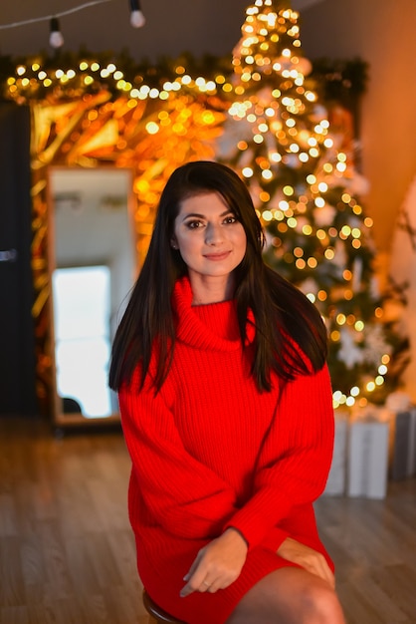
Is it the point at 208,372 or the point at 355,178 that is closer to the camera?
the point at 208,372

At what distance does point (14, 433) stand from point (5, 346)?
53 cm

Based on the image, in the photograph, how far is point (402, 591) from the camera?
9.04 ft

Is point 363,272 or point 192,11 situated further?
point 192,11

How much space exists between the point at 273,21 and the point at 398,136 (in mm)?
833

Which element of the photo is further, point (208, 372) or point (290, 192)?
point (290, 192)

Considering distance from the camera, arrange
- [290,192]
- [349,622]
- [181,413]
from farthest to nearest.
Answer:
[290,192] → [349,622] → [181,413]

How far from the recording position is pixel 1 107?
470 cm

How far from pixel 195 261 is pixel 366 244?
7.71ft

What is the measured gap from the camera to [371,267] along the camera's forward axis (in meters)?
3.96

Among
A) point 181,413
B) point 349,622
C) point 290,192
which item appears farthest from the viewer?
point 290,192

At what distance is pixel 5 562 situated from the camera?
119 inches

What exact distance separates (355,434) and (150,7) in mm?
2805

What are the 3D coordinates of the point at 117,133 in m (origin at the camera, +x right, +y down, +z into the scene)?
(-0.46, -0.90, 4.79)

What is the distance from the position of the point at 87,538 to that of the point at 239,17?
3225mm

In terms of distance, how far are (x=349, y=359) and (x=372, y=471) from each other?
0.45m

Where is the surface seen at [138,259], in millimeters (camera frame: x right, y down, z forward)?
(-352, -266, 4812)

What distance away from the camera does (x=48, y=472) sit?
13.2 feet

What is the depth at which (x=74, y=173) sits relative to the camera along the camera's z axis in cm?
462

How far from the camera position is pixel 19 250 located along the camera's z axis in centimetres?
490

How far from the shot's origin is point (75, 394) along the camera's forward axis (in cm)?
465

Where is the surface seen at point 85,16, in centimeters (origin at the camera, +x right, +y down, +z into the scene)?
(-66, -157, 504)

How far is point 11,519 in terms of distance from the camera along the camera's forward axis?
3451 mm
